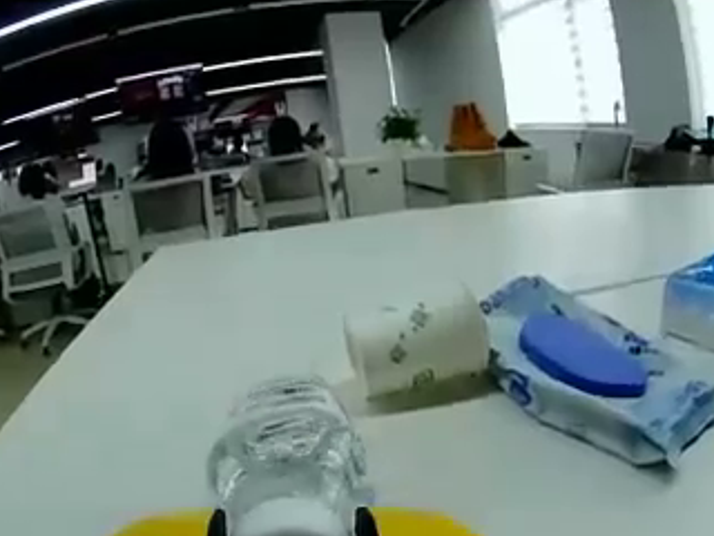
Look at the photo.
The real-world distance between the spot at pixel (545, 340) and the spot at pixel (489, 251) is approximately 0.35 m.
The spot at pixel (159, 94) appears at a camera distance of 3.87 m.
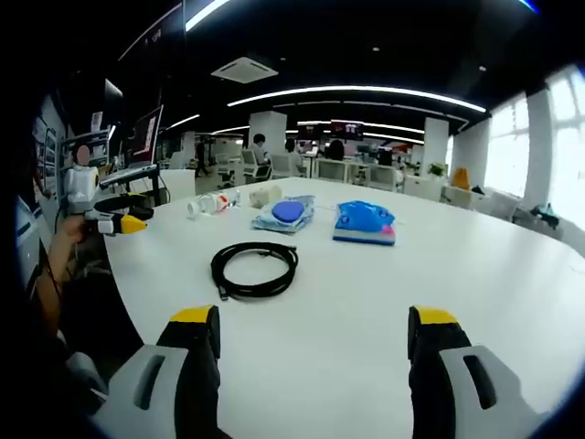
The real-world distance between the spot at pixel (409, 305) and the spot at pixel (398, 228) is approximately 0.31 m.
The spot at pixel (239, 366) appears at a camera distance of 0.13 m.
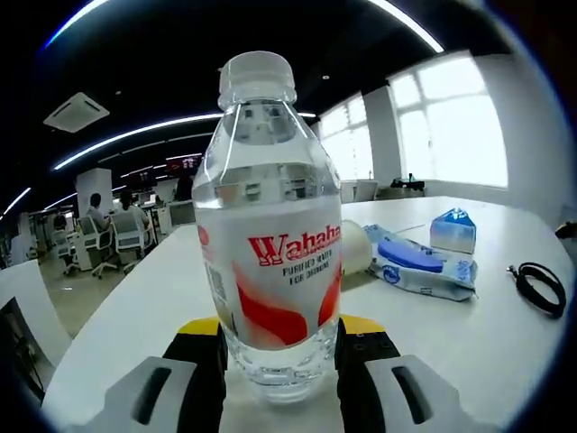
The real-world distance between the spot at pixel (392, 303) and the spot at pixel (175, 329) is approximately 0.22 m.
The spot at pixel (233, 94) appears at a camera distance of 0.06 m.
